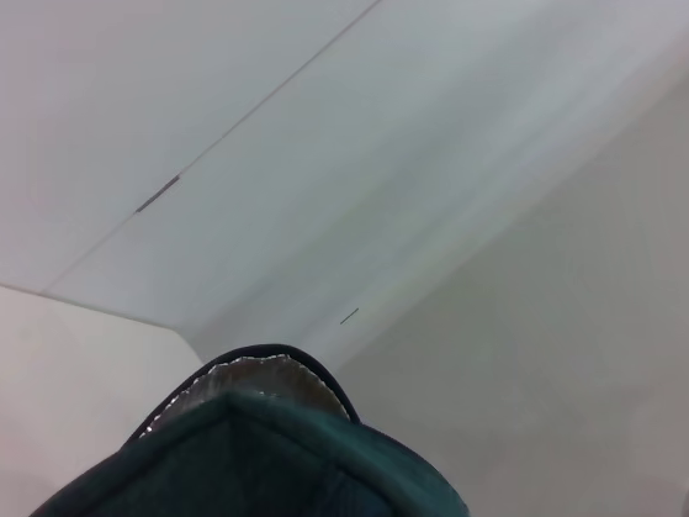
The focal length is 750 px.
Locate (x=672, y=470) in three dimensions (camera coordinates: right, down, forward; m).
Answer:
(0.662, 0.429, 1.524)

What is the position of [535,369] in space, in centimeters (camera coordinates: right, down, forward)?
(39.7, 23.1, 156.1)

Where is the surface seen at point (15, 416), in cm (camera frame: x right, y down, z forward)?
(-20.3, 9.7, 46.9)

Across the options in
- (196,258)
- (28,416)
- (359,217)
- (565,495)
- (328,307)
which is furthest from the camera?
(565,495)

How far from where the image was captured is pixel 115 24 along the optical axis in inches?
16.84

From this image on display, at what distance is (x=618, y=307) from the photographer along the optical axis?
5.126ft

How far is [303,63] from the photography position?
1.900ft

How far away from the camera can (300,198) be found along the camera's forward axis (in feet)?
2.532

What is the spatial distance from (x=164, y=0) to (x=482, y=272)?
1.232 meters

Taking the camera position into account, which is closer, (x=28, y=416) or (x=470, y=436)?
(x=28, y=416)

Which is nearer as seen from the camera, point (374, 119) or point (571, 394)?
point (374, 119)

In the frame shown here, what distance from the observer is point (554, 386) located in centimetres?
155.5

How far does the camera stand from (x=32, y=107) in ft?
1.434

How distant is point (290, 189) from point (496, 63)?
0.280 meters

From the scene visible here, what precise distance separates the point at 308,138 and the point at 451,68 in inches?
7.25

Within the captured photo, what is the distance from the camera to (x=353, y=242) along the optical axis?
998 millimetres

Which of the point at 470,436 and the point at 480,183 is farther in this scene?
the point at 470,436

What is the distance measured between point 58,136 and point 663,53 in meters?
1.126

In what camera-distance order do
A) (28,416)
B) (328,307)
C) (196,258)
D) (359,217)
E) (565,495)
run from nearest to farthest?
1. (28,416)
2. (196,258)
3. (359,217)
4. (328,307)
5. (565,495)

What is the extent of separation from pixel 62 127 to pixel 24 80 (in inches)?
2.00

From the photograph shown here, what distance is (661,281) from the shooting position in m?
1.560

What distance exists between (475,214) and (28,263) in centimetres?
88.1

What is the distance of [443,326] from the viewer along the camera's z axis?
5.184 ft
